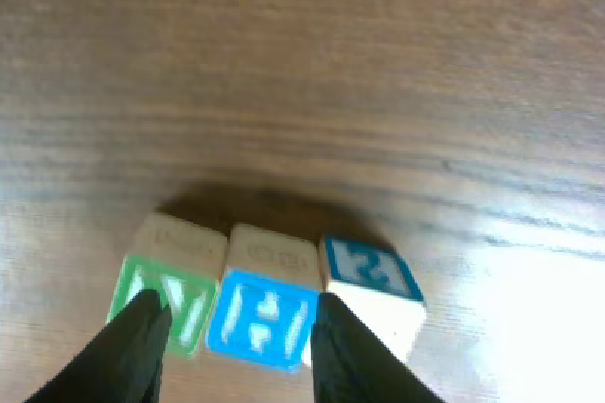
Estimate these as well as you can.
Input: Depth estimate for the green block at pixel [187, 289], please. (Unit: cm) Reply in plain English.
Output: I'd estimate 14.3 cm.
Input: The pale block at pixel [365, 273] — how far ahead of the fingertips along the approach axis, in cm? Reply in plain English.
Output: 4.8 cm along the approach axis.
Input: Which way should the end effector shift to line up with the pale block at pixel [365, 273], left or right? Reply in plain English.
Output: Right, as far as I can tell.
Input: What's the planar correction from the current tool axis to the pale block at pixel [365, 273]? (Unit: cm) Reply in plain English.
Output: The in-plane displacement from the gripper axis to the pale block at pixel [365, 273] amounts to 4.1 cm to the right and 3.0 cm down.
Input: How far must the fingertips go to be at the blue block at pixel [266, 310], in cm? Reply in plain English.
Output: The gap is 5.2 cm.
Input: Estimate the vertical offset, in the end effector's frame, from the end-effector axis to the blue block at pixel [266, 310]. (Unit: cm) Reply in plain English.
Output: For the arm to point straight at the blue block at pixel [266, 310], its up/down shift in the gripper frame is 3.5 cm down.
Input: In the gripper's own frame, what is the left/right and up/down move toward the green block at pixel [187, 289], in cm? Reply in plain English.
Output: Shift 1.4 cm to the left and 2.9 cm down.
